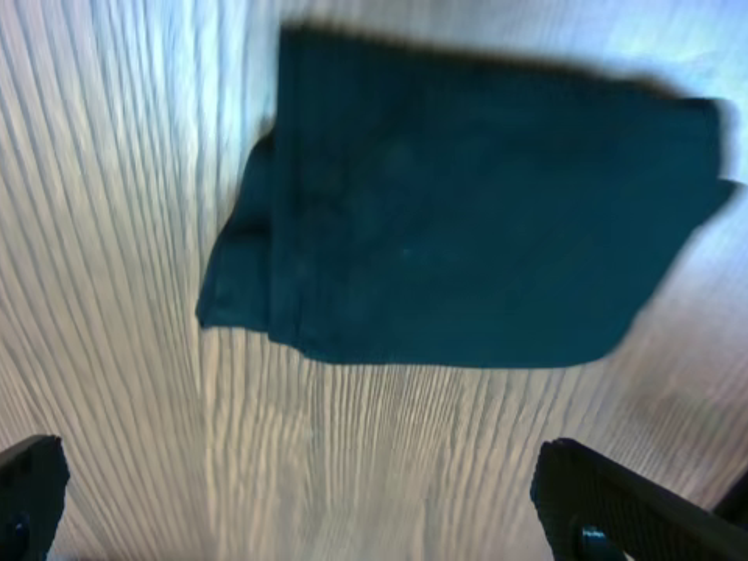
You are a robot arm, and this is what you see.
width check, the black garment at column 479, row 195 vs 10 centimeters: is it wider
Yes or no?
Yes.
How far does the black garment at column 479, row 195 lie from the point of view of this shot?
Around 20.8 centimeters.
